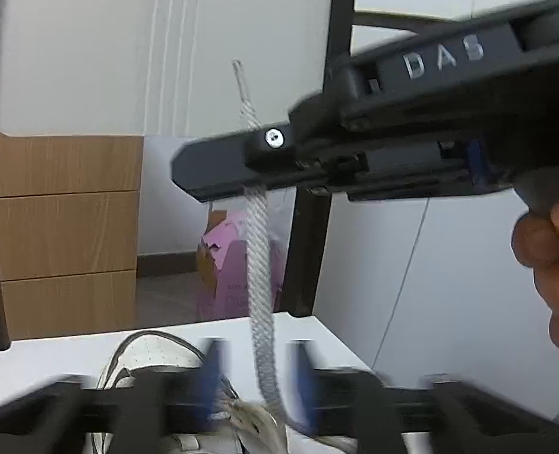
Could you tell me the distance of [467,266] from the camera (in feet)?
1.810

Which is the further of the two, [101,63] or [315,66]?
[315,66]

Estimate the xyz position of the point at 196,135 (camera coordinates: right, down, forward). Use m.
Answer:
(-0.070, -0.079, 0.374)

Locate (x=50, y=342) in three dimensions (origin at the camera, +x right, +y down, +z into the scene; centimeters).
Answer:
(-20.7, 10.4, 35.6)

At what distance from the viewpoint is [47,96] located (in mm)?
304

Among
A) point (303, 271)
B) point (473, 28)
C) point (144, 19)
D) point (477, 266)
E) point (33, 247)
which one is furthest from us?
point (33, 247)

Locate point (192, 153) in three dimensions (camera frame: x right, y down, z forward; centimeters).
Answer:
(-2.9, -2.5, 14.8)

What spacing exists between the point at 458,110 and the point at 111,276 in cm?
71.0

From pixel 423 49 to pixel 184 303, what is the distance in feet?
3.751

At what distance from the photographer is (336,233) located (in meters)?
0.788

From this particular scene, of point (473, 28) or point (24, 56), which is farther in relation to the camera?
point (24, 56)

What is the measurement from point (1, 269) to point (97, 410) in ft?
2.186

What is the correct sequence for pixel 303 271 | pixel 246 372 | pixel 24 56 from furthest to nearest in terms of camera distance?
pixel 303 271, pixel 246 372, pixel 24 56

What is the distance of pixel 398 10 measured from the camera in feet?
2.005

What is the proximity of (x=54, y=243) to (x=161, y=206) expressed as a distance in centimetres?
57.8

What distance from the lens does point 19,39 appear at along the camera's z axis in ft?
0.918

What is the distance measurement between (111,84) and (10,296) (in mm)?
494

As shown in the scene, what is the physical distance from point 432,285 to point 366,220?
0.549ft

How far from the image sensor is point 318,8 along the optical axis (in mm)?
387

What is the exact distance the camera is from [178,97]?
0.355 meters

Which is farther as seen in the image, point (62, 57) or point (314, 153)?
point (62, 57)

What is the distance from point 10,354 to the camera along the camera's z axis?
12.94 inches

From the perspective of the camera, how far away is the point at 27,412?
74 mm
